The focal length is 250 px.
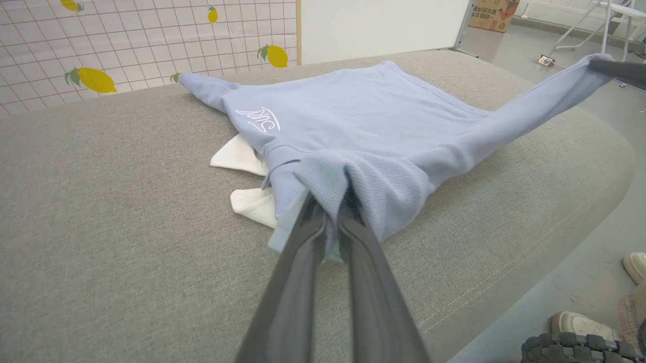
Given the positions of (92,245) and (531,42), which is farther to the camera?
(531,42)

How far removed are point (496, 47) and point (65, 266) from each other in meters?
2.868

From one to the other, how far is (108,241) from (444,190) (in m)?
0.331

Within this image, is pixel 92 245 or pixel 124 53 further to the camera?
pixel 124 53

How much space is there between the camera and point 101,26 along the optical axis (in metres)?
0.649

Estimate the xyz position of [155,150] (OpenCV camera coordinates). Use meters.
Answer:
(-0.192, -0.025, 0.276)

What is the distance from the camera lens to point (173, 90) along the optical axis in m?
0.391

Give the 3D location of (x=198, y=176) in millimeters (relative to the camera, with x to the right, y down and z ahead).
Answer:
(-130, 3, 254)

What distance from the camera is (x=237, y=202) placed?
0.231 m

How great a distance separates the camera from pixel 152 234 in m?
0.209

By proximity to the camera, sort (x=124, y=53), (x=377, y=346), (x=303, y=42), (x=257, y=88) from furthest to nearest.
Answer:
1. (x=303, y=42)
2. (x=124, y=53)
3. (x=257, y=88)
4. (x=377, y=346)

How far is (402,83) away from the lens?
438mm

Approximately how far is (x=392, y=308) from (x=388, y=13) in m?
1.418

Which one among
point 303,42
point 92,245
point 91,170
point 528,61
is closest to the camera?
point 92,245

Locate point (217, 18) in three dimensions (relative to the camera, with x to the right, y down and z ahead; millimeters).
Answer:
(-338, -496, 770)

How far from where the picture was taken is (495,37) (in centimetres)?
234.1

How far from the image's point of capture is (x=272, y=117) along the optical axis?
0.969 feet

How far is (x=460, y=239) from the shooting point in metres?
0.245

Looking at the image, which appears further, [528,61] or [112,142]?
[528,61]

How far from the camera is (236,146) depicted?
0.916ft

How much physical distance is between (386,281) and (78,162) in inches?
13.76

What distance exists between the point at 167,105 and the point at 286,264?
375 millimetres

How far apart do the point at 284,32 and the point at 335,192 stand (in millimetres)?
974
